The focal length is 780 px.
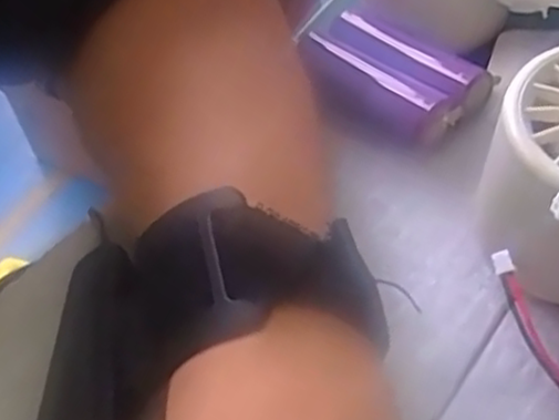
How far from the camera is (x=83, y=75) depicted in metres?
0.244

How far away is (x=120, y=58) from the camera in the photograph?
23.4 centimetres

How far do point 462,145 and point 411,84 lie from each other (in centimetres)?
2.7

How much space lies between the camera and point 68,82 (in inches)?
9.78

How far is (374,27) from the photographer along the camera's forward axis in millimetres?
291

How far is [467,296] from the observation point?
232 millimetres

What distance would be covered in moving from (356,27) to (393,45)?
0.057 feet

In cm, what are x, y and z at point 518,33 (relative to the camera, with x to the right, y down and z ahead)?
(8.6, -6.3, 28.0)

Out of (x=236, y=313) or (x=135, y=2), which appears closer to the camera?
(x=236, y=313)

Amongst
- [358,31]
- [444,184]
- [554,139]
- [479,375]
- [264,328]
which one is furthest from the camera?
[358,31]

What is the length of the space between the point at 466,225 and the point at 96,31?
13.0 cm

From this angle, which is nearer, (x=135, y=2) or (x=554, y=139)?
(x=554, y=139)

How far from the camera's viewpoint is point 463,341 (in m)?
0.224

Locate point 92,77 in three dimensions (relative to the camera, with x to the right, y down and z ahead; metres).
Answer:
(-0.058, -0.041, 0.242)

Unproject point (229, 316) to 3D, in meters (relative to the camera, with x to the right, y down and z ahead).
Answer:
(-0.010, 0.021, 0.155)

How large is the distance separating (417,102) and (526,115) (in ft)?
0.206

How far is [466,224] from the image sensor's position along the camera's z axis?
24.3cm

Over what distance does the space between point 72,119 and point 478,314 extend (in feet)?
0.459

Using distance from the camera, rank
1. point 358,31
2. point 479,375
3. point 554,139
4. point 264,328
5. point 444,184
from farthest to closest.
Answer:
point 358,31 > point 444,184 > point 479,375 > point 554,139 > point 264,328

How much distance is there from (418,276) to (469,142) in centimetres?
5.5

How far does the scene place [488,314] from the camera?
8.85 inches

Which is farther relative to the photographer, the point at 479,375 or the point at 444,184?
the point at 444,184

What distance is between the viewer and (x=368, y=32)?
0.290m
